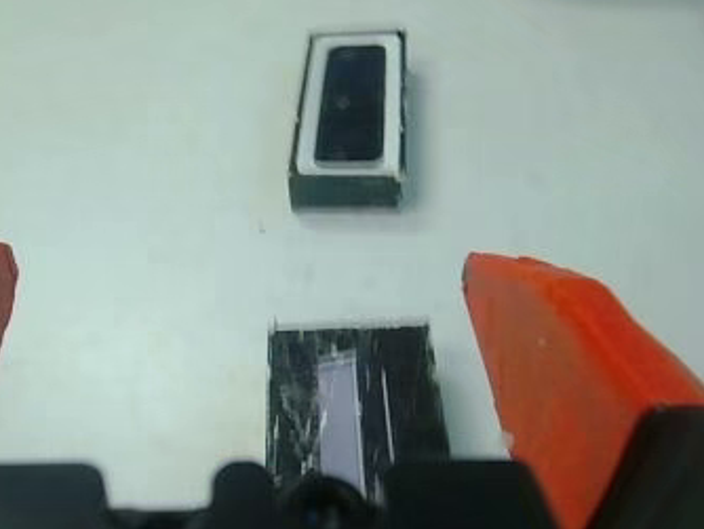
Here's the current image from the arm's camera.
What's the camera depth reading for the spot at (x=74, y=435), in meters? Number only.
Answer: 0.208
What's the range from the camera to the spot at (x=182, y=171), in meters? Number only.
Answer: 0.295
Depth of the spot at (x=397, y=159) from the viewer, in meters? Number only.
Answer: 0.269
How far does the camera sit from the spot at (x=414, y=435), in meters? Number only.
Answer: 0.186
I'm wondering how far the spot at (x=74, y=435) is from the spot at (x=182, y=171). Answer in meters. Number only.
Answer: 0.137
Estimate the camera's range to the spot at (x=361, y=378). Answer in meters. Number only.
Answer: 0.198
